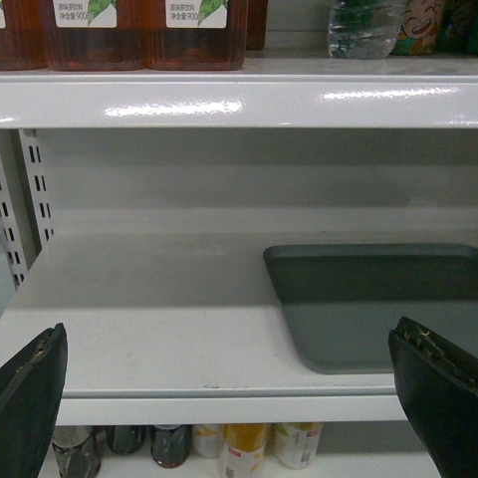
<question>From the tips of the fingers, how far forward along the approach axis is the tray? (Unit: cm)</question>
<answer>32</answer>
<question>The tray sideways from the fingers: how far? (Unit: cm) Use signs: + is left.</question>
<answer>-16</answer>
